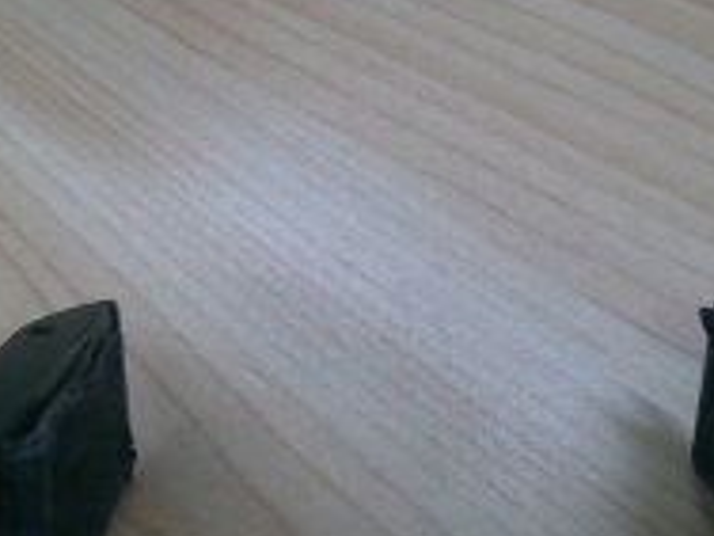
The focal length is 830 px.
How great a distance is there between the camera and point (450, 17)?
14.6cm

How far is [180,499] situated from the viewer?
0.329ft

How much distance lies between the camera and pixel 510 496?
0.10m

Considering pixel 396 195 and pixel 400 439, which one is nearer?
pixel 400 439

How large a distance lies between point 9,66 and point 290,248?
0.200ft

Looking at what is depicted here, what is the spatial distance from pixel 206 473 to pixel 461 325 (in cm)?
3.9

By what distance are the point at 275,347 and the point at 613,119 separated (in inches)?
2.63

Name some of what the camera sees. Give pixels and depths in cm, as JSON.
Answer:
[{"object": "wood grain", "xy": [404, 408], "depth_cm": 10.7}]

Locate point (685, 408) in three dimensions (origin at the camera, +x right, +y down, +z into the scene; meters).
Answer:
(0.043, 0.018, 0.108)

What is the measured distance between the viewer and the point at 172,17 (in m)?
0.14

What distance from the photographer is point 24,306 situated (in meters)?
0.12

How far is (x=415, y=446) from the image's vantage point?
104mm

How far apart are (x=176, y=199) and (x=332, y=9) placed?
0.156 ft

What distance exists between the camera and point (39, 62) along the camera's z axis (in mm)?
139

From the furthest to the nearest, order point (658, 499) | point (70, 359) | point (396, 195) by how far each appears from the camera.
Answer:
point (396, 195) > point (658, 499) > point (70, 359)

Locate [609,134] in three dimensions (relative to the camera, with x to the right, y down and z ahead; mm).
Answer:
(40, -21, 133)

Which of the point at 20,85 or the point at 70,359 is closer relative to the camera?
the point at 70,359

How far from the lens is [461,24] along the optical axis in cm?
14.5
